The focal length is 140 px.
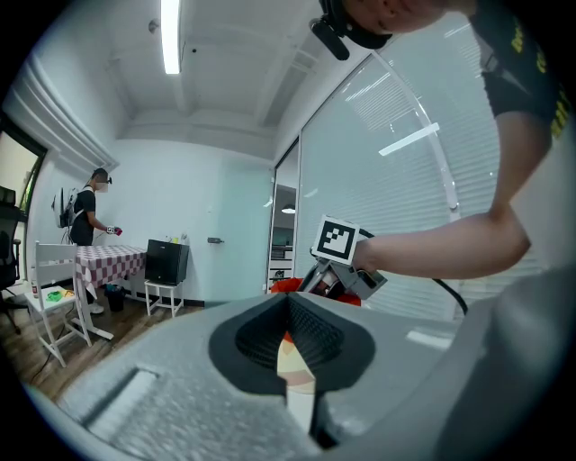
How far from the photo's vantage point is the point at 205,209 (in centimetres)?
180.9

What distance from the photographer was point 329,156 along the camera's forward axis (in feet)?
3.057

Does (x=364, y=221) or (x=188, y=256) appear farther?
(x=188, y=256)

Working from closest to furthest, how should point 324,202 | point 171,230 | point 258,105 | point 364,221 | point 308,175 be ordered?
point 364,221 < point 324,202 < point 308,175 < point 171,230 < point 258,105

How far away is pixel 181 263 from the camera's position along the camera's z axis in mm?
1389

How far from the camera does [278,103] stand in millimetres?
2056

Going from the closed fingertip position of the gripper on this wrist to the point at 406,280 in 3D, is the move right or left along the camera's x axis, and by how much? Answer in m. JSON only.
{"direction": "right", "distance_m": 0.455}

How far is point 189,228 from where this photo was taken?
1699 mm

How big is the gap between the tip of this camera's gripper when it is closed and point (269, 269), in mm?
2081

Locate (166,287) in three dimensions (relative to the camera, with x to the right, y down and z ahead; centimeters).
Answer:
(-138.1, 69.7, 119.1)

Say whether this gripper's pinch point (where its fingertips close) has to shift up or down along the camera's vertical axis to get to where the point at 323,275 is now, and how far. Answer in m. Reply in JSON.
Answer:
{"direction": "down", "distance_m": 0.029}

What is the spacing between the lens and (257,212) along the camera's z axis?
2.110 meters

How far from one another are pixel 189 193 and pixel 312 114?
6.335ft

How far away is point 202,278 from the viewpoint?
1.709 m

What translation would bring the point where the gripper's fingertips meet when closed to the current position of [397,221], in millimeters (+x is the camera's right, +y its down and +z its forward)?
(454, -77, 365)

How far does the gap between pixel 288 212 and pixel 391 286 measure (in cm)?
187.1

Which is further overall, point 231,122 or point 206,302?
point 231,122

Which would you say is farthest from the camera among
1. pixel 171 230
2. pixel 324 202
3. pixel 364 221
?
pixel 171 230

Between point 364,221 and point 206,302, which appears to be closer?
point 364,221

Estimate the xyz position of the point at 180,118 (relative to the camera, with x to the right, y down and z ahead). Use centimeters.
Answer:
(-198.7, -205.1, 172.9)

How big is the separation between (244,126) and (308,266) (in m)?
2.760

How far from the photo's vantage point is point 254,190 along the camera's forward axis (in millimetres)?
2122

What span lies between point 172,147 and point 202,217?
135.9 centimetres

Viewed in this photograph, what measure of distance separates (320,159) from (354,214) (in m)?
0.599

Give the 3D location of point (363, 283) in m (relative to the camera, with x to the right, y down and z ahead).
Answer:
(0.132, 0.096, 0.207)

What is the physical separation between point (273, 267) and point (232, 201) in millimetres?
1218

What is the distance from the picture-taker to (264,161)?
2.258 m
